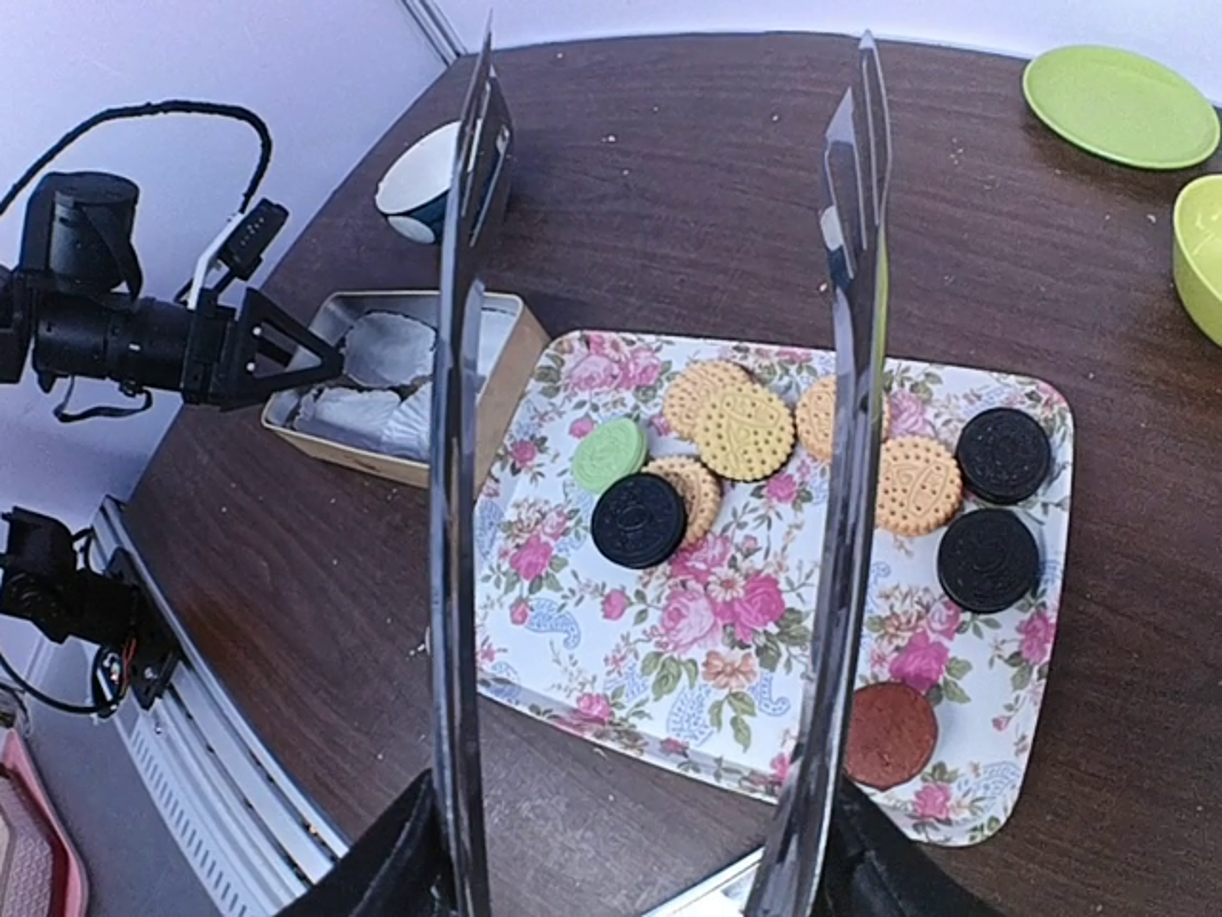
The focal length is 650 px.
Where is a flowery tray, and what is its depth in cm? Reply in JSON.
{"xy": [673, 663], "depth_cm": 28.9}
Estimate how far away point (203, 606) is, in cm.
44.1
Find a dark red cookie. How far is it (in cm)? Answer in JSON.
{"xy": [892, 726], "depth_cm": 22.6}
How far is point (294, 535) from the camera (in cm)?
42.9
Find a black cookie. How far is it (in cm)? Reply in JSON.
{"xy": [638, 524], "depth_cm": 30.0}
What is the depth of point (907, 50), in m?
0.428
